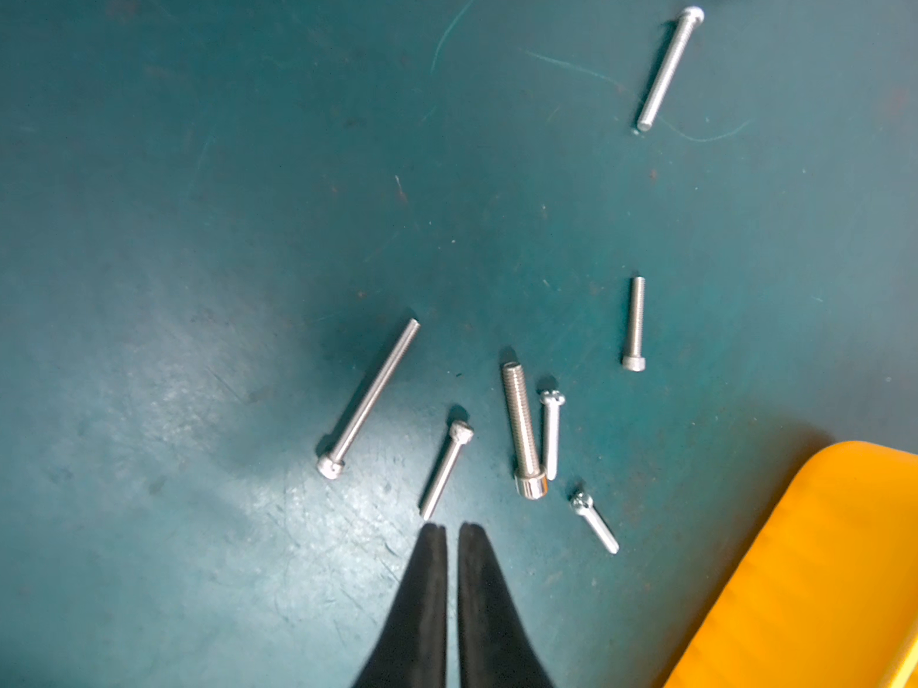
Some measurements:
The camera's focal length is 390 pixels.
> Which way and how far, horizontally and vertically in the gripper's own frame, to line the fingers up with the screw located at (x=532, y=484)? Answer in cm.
Right by 2.8cm, down by 2.6cm
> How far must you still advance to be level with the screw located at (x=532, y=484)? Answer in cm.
4.3cm
